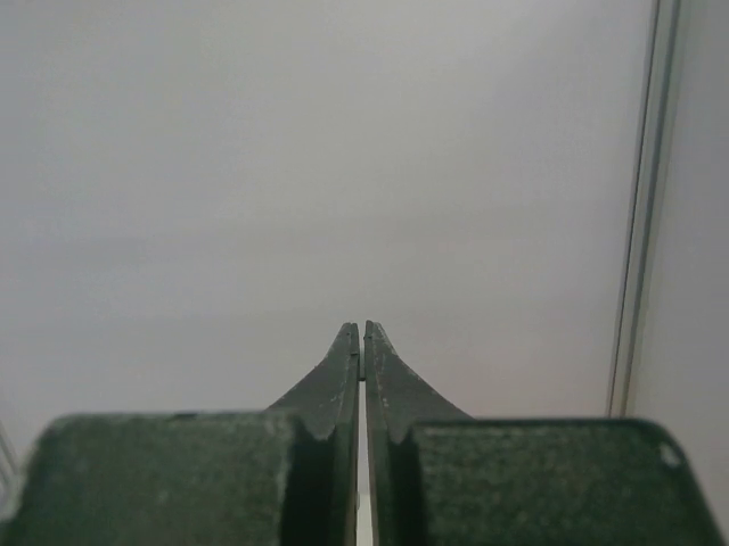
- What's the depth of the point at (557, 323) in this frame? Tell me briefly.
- Looks like 28.2in.
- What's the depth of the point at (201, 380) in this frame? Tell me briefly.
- Looks like 32.1in.
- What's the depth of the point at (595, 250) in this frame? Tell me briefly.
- Looks like 26.5in.
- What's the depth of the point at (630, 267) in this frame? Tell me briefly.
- Looks like 26.5in.
